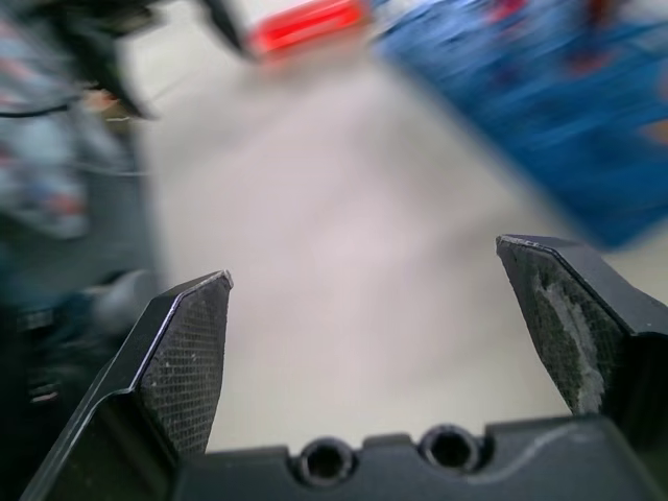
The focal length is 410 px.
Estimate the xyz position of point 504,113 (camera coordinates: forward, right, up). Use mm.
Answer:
(239, 103, 80)

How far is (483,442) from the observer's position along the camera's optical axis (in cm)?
5.1

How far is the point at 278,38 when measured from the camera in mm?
358

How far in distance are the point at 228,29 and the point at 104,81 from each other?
0.104 m

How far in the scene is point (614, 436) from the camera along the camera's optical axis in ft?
0.151

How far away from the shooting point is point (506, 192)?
243mm

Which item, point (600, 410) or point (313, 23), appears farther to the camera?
point (313, 23)

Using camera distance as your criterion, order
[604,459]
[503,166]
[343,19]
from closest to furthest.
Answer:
[604,459], [503,166], [343,19]

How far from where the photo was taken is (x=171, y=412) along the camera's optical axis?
67 mm

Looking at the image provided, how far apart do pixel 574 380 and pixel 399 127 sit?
24.4 centimetres

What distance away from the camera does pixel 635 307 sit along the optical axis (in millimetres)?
62

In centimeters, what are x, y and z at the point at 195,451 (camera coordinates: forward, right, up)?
(7.2, -2.3, -3.5)

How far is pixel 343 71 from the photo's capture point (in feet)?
1.087

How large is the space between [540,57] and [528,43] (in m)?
0.015

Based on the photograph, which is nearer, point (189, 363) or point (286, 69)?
point (189, 363)

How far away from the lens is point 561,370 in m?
0.077

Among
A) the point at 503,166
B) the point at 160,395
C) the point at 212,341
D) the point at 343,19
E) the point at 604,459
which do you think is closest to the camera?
the point at 604,459

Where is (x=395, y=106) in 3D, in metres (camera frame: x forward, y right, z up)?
(0.300, 0.048, 0.105)

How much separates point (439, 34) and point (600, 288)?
0.877ft

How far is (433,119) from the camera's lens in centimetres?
28.5

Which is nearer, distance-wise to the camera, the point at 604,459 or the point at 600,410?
the point at 604,459

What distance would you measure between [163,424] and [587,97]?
0.842 feet

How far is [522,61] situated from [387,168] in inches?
4.04
